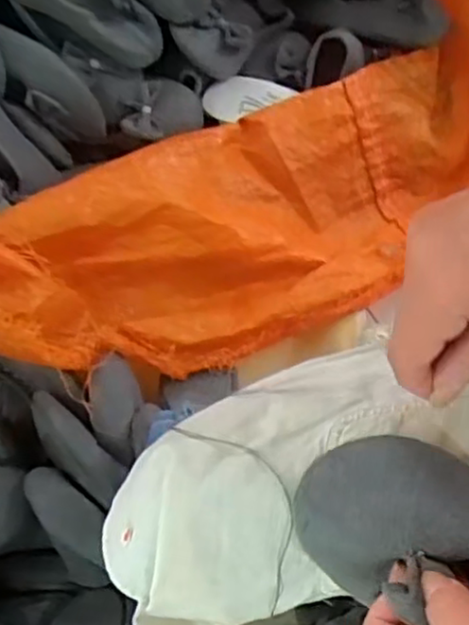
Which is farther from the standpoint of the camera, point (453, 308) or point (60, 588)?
point (60, 588)

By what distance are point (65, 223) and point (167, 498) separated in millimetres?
489

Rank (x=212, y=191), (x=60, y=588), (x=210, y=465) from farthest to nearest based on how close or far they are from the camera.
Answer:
1. (x=212, y=191)
2. (x=60, y=588)
3. (x=210, y=465)

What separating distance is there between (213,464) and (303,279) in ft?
1.59

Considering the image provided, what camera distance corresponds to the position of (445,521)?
1.007 feet

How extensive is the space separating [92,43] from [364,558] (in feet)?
2.46

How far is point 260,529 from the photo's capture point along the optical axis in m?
0.35

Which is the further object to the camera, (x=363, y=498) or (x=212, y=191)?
(x=212, y=191)

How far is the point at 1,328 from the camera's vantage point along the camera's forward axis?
68.8 centimetres

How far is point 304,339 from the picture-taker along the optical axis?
831 millimetres

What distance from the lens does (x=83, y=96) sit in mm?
862

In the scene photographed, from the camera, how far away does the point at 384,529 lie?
0.31m

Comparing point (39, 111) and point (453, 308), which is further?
point (39, 111)

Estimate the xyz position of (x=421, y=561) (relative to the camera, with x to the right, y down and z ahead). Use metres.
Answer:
(0.091, 0.121, 0.309)

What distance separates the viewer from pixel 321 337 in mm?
831

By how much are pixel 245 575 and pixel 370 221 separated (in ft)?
2.00

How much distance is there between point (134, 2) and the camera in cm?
87.6

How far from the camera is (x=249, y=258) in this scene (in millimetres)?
835

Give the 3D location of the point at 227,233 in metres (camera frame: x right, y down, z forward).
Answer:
(-0.005, -0.089, 0.818)

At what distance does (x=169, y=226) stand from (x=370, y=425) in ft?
1.59

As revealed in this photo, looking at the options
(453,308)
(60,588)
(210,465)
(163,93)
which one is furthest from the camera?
(163,93)

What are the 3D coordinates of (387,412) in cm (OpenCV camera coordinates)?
(8.8, 5.8, 37.5)

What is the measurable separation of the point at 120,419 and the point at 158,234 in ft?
0.71
